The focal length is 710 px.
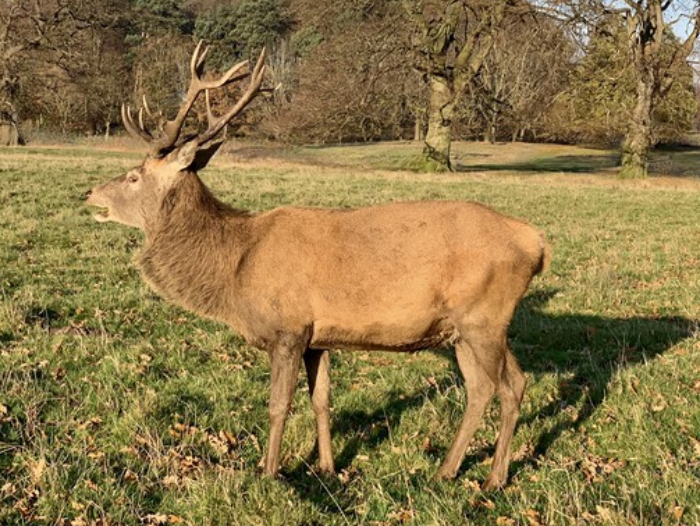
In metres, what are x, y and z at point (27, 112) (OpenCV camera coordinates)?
(-28.28, -13.23, 61.69)

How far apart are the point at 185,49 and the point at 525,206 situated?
5712 cm

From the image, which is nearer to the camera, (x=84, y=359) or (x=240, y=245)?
(x=240, y=245)

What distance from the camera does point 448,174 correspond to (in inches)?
1264

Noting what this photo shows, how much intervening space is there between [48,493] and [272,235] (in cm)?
240

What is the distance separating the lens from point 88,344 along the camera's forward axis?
23.9ft

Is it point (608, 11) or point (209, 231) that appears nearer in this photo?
point (209, 231)

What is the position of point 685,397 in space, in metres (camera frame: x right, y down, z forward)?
(3.09, 1.24, 6.53)

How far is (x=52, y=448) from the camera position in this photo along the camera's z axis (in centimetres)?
506

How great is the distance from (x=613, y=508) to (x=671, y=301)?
6.81 meters

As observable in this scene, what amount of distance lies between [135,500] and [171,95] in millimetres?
66101

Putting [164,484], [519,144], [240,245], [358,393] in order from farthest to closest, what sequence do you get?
1. [519,144]
2. [358,393]
3. [240,245]
4. [164,484]

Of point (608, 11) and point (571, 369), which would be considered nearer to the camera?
point (571, 369)

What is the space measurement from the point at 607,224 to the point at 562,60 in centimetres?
1701

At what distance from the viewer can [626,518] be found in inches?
172

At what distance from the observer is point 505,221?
17.9 feet

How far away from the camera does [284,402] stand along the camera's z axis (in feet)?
16.9

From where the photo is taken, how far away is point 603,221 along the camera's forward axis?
19.5m

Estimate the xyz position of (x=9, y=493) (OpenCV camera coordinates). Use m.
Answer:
(-2.10, 1.42, 4.36)

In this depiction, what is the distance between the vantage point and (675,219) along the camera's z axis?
2060cm

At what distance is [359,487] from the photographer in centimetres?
503

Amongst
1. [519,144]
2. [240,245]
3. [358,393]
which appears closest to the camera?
[240,245]

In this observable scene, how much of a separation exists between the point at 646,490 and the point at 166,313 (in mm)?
5976
